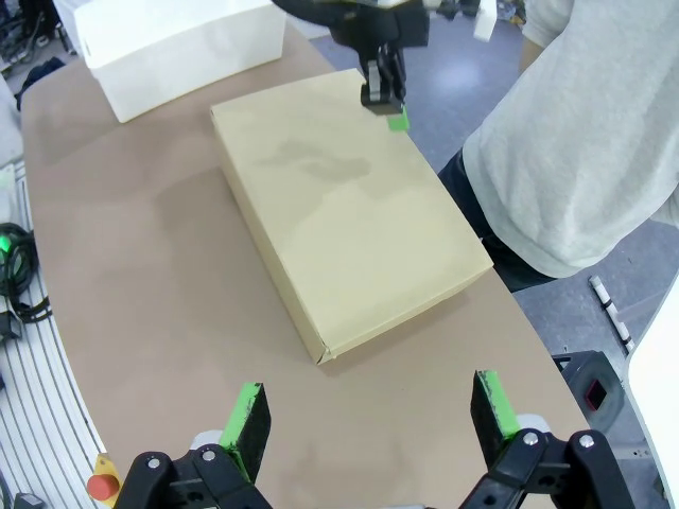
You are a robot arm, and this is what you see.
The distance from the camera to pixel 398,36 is 28.5cm.
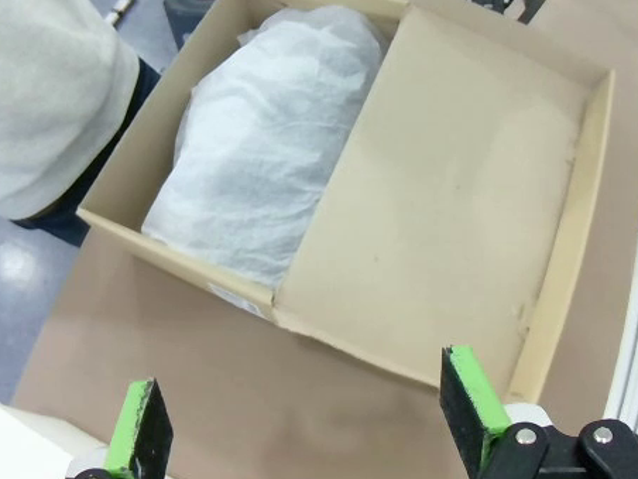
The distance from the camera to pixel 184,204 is 43.9cm.
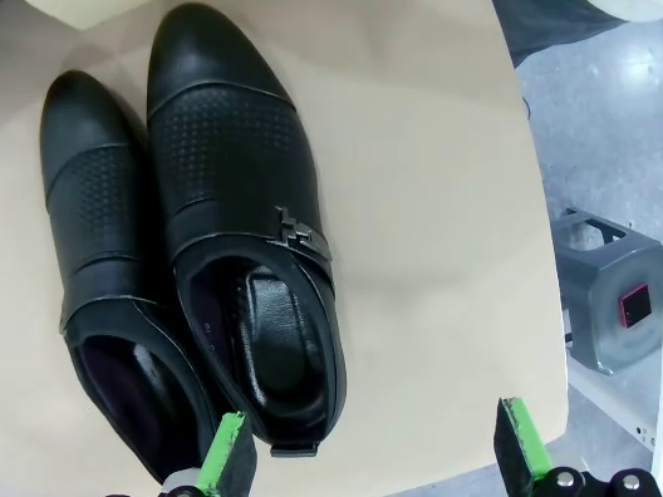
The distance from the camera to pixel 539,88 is 113.4cm.
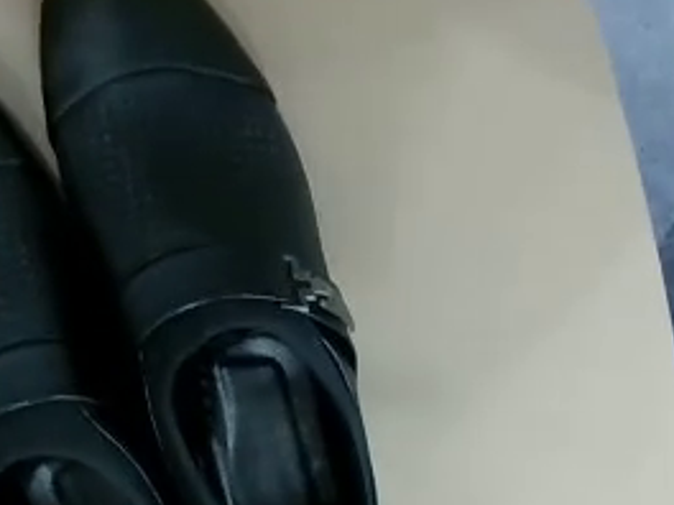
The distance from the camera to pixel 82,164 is 32.0cm.
